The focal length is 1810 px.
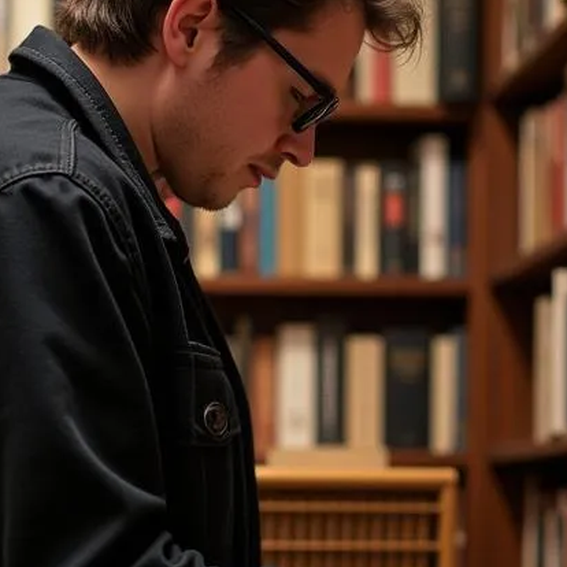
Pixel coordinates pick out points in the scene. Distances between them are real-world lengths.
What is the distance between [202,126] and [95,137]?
147 mm

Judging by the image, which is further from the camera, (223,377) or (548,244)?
(548,244)

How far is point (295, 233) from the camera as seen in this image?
3.51m

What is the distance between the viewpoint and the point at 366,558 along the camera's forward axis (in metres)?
2.82

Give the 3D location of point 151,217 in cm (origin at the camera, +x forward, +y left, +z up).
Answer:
(139, 10, 5)

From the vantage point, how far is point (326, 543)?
2.77 metres

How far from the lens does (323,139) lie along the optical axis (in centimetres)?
376

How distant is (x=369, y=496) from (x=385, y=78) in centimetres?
106

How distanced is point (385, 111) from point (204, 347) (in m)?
2.15

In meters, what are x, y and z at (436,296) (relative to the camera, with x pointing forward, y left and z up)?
(3.58, -0.30, -0.03)

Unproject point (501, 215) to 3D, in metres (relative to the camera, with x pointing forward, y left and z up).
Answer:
(3.52, -0.43, 0.13)

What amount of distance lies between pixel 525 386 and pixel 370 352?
12.1 inches

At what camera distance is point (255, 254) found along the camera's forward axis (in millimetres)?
3485

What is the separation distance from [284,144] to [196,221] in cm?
181

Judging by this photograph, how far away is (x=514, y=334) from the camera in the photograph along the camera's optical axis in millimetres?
3501

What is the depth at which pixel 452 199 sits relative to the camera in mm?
3568

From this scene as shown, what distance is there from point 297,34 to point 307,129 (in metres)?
0.11

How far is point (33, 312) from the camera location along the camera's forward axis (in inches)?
48.8

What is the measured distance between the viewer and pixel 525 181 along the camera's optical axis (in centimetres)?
340
